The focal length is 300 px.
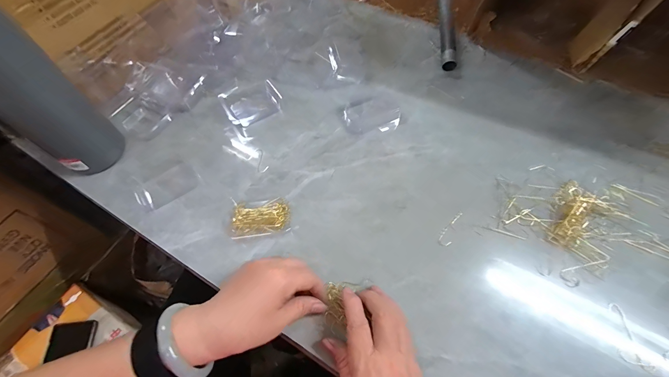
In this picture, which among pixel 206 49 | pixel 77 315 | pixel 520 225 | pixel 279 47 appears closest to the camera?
pixel 520 225

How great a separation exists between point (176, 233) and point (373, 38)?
48.4 centimetres

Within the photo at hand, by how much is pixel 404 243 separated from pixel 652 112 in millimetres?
455

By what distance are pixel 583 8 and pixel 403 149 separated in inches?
18.57

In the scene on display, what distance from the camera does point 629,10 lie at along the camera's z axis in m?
0.423

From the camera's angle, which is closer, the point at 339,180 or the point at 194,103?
the point at 339,180

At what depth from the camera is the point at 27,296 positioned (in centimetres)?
59.6

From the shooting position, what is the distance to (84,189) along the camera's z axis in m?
0.420

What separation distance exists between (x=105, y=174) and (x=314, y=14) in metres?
0.473

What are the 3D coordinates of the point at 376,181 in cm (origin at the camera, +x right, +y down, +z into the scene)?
(5.8, -1.0, 40.9)

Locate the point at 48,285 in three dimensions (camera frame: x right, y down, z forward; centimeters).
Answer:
(-60.5, 20.5, 62.4)

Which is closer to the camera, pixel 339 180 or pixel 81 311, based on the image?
pixel 339 180

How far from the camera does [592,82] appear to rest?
0.501 m

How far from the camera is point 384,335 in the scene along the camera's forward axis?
0.269 meters

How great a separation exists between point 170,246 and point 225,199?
3.45 inches

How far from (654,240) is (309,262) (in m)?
0.413

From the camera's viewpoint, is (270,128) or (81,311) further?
(81,311)

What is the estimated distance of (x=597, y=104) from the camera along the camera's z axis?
0.474 m

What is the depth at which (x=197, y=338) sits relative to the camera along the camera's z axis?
245 mm

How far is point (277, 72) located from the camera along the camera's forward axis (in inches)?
20.66

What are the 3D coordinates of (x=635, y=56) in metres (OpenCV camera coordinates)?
(0.542, -0.237, 0.542)

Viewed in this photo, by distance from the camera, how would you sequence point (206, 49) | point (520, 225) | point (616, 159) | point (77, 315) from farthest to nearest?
1. point (77, 315)
2. point (206, 49)
3. point (616, 159)
4. point (520, 225)

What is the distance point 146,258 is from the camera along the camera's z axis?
0.693 meters
